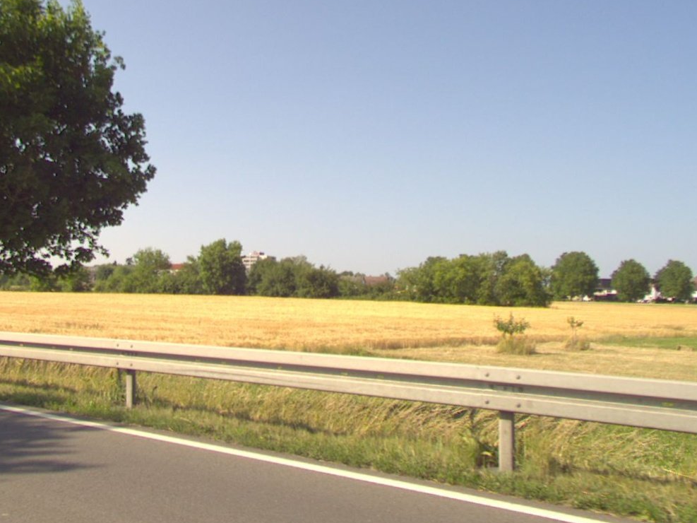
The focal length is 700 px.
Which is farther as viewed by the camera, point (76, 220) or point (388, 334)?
point (388, 334)

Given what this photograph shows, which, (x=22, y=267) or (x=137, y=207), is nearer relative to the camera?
(x=22, y=267)

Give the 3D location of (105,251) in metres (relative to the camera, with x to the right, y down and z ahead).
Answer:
(-5.24, -0.20, 14.59)

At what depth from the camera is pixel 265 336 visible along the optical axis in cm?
3758

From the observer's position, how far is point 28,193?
13.0 meters

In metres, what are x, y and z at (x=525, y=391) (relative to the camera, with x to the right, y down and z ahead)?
(5.79, 4.27, 25.26)

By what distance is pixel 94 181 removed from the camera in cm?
1404

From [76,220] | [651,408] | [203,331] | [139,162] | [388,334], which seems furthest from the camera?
[388,334]

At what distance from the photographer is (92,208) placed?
15235mm

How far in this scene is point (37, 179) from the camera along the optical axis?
42.8ft

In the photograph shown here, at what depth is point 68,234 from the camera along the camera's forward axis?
1434 cm

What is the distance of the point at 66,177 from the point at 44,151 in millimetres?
909

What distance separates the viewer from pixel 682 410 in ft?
74.5

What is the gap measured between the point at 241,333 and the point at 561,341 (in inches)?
901

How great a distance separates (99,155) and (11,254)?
366cm

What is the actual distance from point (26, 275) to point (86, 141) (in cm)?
319

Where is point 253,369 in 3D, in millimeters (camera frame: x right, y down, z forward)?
(-3839, 4232, 28144)

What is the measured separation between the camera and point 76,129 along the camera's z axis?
15.4 metres

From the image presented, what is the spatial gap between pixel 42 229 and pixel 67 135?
3.62 meters

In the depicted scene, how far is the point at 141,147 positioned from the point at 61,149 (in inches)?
84.4

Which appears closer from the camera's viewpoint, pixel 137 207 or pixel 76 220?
pixel 76 220

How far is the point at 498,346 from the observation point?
3915 cm

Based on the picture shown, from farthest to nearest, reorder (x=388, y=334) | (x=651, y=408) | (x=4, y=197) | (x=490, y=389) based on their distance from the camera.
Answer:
(x=388, y=334), (x=490, y=389), (x=651, y=408), (x=4, y=197)
